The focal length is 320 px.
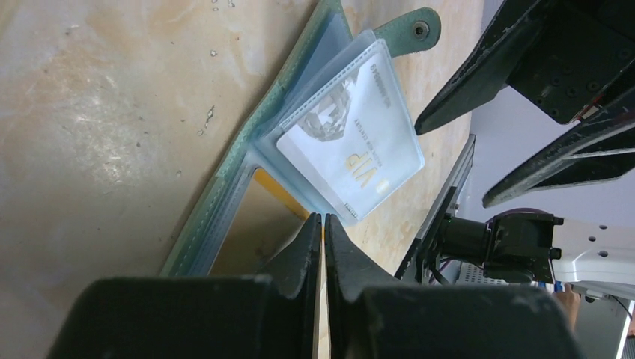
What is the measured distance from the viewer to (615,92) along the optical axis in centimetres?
15.3

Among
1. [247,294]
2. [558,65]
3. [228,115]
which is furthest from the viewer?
[558,65]

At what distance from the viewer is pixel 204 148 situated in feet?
0.354

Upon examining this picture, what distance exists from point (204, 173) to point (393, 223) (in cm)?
22.8

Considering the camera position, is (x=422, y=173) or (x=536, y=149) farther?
(x=536, y=149)

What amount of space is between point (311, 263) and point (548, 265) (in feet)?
1.321

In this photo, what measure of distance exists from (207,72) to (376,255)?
0.717 feet

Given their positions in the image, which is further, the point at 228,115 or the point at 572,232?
the point at 572,232

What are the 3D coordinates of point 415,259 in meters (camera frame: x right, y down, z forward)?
(0.118, 0.101, 0.408)

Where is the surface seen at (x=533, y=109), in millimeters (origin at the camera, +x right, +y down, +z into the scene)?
(414, -137, 629)

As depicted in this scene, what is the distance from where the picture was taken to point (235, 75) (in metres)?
0.114

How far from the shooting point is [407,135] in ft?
0.539

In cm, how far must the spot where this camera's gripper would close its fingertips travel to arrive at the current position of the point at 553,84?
14.5

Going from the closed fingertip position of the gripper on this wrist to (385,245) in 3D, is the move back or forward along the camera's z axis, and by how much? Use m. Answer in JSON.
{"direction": "forward", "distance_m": 0.148}

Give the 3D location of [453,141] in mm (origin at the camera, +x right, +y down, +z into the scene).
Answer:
(205, -59, 507)

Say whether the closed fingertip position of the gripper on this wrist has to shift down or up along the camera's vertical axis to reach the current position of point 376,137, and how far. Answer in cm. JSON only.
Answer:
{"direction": "up", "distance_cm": 3.9}

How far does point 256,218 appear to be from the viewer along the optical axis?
0.423ft

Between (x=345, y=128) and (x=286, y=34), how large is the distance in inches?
1.79

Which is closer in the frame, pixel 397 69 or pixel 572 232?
pixel 397 69

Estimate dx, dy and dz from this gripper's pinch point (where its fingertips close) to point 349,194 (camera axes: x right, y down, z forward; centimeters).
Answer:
(1.3, -1.2, 1.5)

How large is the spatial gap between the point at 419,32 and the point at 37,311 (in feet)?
0.587

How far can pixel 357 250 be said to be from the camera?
0.327ft

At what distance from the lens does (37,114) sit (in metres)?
0.069

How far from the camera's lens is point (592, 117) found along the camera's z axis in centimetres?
12.5

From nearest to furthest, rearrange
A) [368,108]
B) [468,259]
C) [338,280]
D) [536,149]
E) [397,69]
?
1. [338,280]
2. [368,108]
3. [397,69]
4. [468,259]
5. [536,149]

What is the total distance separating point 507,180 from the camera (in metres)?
0.137
